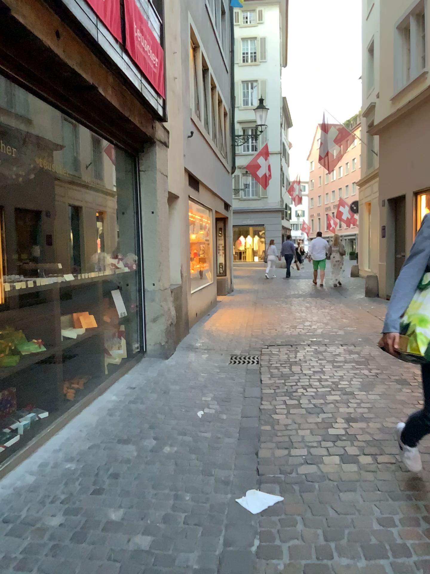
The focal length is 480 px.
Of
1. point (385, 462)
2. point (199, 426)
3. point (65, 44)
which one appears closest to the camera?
point (385, 462)

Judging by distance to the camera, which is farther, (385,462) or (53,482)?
(385,462)

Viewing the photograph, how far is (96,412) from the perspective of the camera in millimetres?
3781

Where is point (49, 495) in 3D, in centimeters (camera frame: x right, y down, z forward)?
(-87, 114, 254)

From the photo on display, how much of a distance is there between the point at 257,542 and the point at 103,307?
9.69 feet

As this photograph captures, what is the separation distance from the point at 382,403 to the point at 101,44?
11.5 ft

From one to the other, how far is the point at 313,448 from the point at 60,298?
7.38ft

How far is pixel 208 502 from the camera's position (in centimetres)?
249

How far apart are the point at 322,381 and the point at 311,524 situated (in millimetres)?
2408

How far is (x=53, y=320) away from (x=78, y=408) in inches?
30.9

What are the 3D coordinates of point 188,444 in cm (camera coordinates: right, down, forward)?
(-18, 110, 325)

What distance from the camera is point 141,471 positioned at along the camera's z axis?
283 cm

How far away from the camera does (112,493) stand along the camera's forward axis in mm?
2568

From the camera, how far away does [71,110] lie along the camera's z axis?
387 cm

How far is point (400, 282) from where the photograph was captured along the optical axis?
7.40ft

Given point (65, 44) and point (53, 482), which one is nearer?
point (53, 482)

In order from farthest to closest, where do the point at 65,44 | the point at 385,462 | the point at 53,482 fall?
1. the point at 65,44
2. the point at 385,462
3. the point at 53,482

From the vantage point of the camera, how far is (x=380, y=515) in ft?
7.56

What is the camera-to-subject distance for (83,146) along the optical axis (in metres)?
4.36

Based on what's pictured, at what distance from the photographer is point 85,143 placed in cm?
438

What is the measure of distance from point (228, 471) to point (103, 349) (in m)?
2.24

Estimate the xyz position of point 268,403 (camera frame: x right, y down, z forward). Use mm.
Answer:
(465, 1044, 4078)
